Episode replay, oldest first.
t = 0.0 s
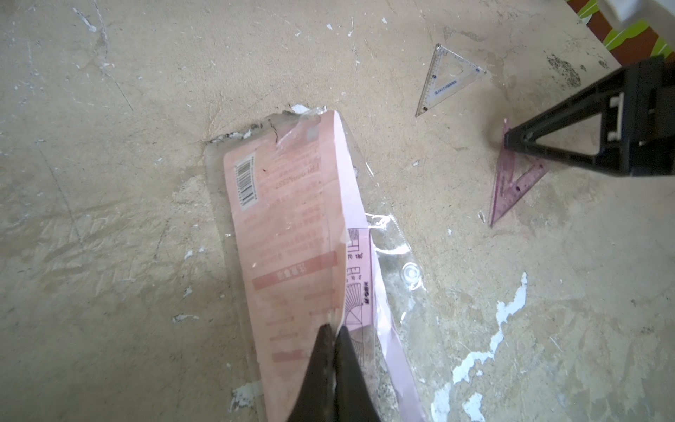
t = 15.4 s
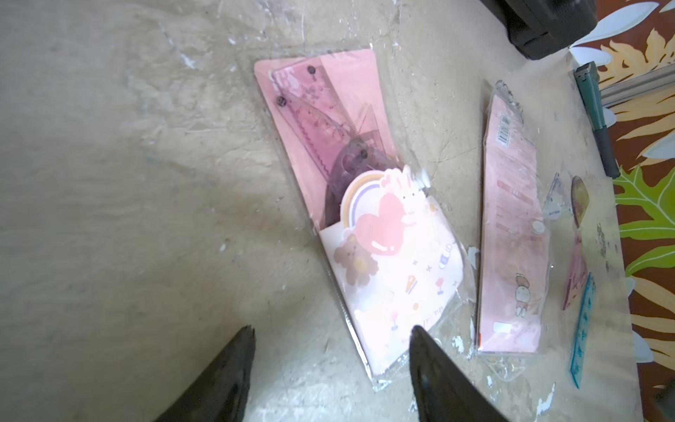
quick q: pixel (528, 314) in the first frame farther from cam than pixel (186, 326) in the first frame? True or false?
true
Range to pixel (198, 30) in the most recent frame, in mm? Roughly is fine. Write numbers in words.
one hundred two millimetres
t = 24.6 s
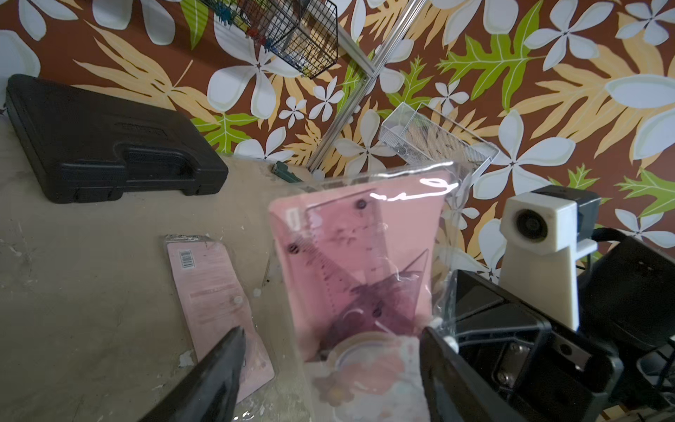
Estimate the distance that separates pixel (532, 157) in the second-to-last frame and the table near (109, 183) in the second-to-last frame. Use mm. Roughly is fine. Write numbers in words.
three hundred forty-two millimetres
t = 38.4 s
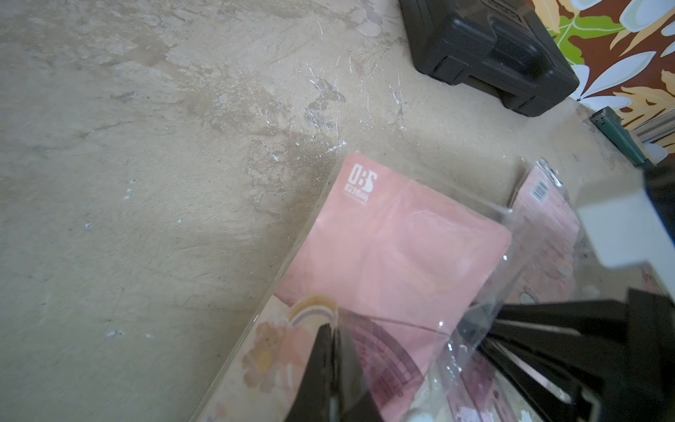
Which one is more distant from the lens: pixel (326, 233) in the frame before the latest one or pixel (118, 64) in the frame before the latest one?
pixel (118, 64) in the frame before the latest one
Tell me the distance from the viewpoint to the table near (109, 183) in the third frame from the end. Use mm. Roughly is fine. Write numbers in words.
eighty-one millimetres
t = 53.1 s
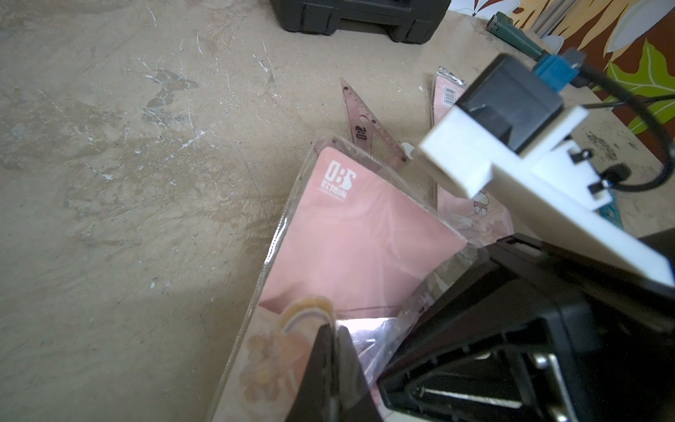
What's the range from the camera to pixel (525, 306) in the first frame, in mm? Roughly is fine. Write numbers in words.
one hundred eighty-five millimetres
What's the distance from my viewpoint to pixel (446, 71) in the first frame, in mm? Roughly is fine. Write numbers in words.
two hundred sixty-two millimetres
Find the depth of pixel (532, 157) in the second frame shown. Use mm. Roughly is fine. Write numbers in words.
two hundred fifty-six millimetres
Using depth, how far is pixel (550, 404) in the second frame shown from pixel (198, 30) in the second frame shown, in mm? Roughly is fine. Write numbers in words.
four hundred four millimetres
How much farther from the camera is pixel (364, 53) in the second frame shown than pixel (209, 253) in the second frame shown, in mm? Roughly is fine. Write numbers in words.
fifty-eight millimetres
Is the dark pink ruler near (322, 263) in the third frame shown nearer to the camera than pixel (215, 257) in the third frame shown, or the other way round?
the dark pink ruler near (322, 263) in the third frame shown
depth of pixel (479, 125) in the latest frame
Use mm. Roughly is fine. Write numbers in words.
eighty-eight millimetres
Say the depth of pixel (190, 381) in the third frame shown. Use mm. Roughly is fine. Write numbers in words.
sixty-seven millimetres
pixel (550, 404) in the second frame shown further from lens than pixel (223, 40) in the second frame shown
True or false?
true
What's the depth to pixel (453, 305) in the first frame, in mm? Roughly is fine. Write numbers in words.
one hundred seventy millimetres
